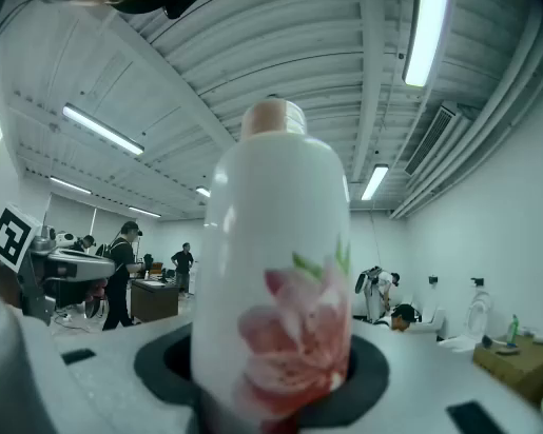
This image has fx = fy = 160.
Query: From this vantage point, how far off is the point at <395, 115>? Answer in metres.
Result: 1.334 metres
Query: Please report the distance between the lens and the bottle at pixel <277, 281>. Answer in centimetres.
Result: 5.0 centimetres
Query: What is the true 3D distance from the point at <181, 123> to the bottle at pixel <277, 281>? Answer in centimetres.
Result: 228.9 centimetres
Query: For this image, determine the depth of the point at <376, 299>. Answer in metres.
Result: 2.286 metres
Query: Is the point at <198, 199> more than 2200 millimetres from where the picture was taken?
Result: yes
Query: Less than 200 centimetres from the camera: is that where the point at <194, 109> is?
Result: yes
